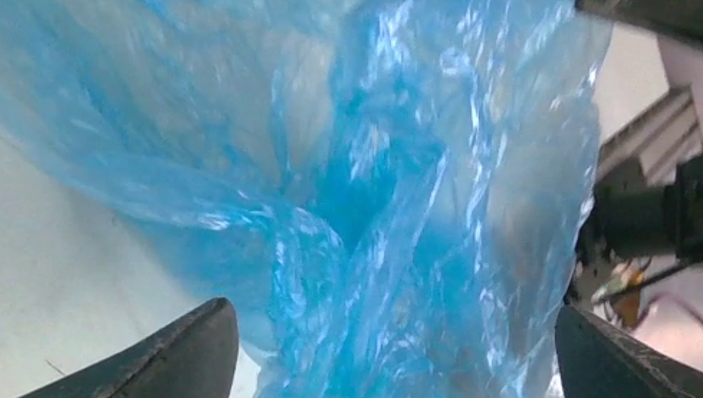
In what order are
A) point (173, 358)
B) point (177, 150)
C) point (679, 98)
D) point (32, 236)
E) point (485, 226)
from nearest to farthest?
point (173, 358) → point (485, 226) → point (32, 236) → point (177, 150) → point (679, 98)

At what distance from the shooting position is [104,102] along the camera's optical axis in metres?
0.266

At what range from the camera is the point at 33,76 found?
0.250 metres

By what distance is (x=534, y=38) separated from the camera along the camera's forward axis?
0.647 feet

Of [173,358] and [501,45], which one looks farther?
[501,45]

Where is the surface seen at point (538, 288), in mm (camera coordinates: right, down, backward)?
(61, 29, -194)

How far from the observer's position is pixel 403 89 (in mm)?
195

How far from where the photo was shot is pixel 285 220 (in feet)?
0.722

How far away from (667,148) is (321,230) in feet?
1.877

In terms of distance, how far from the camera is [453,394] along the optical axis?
195 millimetres

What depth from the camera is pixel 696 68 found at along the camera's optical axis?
0.713m

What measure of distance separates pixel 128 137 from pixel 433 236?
0.149 m

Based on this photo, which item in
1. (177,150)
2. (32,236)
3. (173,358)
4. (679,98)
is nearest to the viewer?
(173,358)

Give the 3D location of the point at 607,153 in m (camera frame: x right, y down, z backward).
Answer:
(0.240, -0.043, -0.566)

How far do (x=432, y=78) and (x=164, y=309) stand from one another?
0.507 ft

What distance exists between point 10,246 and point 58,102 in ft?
0.195

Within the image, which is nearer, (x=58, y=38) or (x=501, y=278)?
(x=501, y=278)

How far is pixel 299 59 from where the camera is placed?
335 millimetres

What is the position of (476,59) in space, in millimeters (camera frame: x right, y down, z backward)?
(39, -43, -193)

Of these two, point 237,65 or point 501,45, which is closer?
point 501,45

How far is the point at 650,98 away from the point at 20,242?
24.55 inches

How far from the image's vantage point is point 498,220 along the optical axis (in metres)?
0.191
